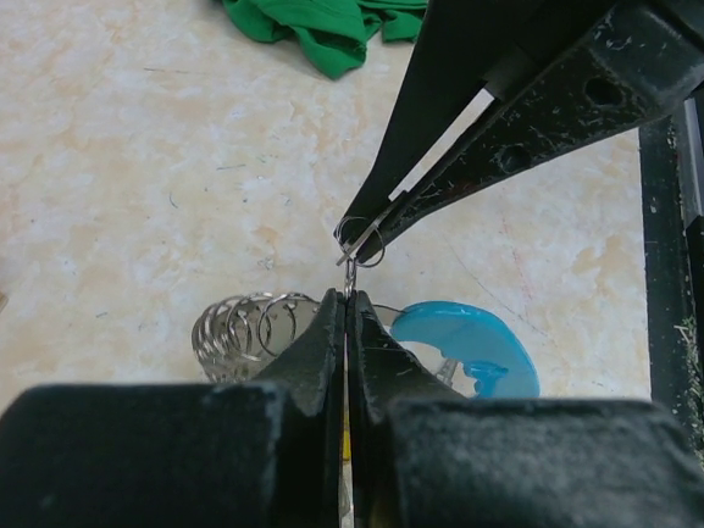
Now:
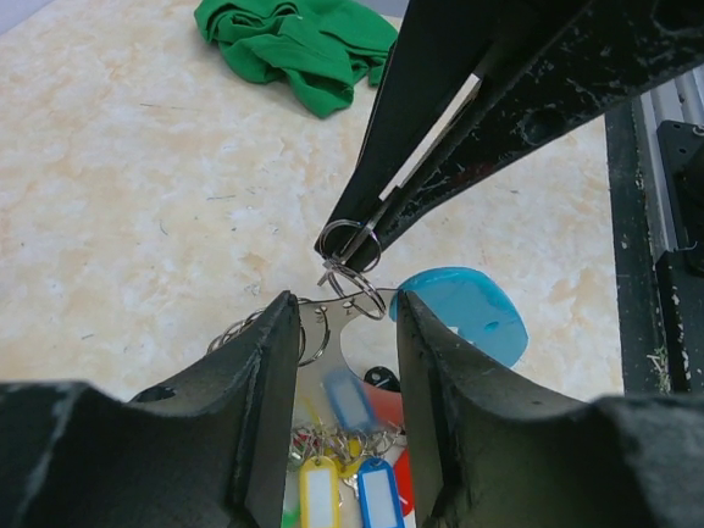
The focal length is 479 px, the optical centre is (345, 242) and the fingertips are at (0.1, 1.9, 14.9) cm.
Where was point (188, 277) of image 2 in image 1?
[200, 252]
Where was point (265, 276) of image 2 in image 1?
[278, 249]
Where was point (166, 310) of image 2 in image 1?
[179, 286]
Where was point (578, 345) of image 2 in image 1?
[603, 317]
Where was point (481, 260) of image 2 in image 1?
[502, 228]
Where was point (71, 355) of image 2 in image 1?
[86, 333]
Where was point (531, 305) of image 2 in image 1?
[553, 276]
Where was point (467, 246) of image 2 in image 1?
[488, 215]
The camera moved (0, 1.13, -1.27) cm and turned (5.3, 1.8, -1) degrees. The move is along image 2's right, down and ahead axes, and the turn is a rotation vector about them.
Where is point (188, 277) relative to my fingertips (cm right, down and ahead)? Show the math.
In image 1: (200, 252)
Lens distortion: small
Without the rotation = (200, 252) rotated by (-5.3, -1.8, 1) degrees = (182, 294)
Shift in y = 294 − 277 = 17 px
Pixels from centre = 294 − 242 = 52 px
Depth = (focal length × move down − pixels from centre × move ahead) / shift = (479 × 1.13 − 52 × (-1.27)) / 17 = (541.27 − (-66.04)) / 17 = 607.31 / 17 = 35.7 cm
Right of the camera = (x − centre x) × depth / focal length = (188 − 345) × 35.7 / 479 = -11.7 cm
Down from the camera = (y − centre y) × depth / focal length = (277 − 242) × 35.7 / 479 = 2.6 cm
From the fingertips = (right, down, depth) − fingertips = (-11.7, 2.6, 35.7) − (0.1, 1.9, 14.9) = (-11.8, 0.7, 20.8) cm
If I closed now, would that point be between the fingertips? no
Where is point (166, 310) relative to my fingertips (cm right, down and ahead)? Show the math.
In image 1: (179, 286)
Lens distortion: small
Without the rotation = (179, 286) rotated by (-5.3, -1.8, 1) degrees = (159, 329)
Shift in y = 329 − 310 = 19 px
Pixels from centre = 329 − 242 = 87 px
Depth = (focal length × move down − pixels from centre × move ahead) / shift = (479 × 1.13 − 87 × (-1.27)) / 19 = (541.27 − (-110.49)) / 19 = 651.76 / 19 = 34.3 cm
Right of the camera = (x − centre x) × depth / focal length = (166 − 345) × 34.3 / 479 = -12.8 cm
Down from the camera = (y − centre y) × depth / focal length = (310 − 242) × 34.3 / 479 = 4.9 cm
From the fingertips = (right, down, depth) − fingertips = (-12.8, 4.9, 34.3) − (0.1, 1.9, 14.9) = (-12.9, 3.0, 19.4) cm
If I closed now, would that point be between the fingertips? no
